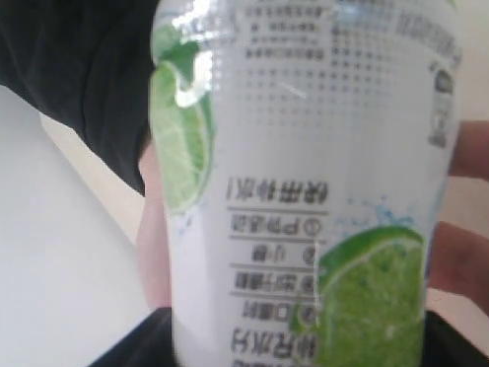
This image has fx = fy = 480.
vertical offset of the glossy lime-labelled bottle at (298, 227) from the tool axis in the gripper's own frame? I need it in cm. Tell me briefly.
Just 4.1 centimetres up.
